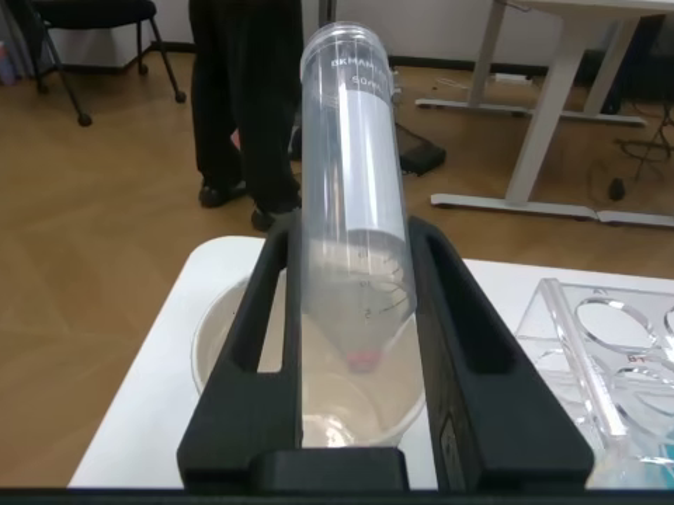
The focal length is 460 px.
- Which one is closer up, the spot at pixel (604,98) or the spot at pixel (444,34)?
- The spot at pixel (604,98)
- Which one is closer up, the spot at pixel (414,131) or the spot at pixel (601,49)?
- The spot at pixel (414,131)
- What's the camera depth reading for the spot at pixel (472,110) in metres?
- About 2.4 metres
- Give me the depth of the spot at pixel (604,122). I need it in metres.
- About 2.4 metres
- The spot at pixel (633,59) — depth in metres?
- About 2.5 metres
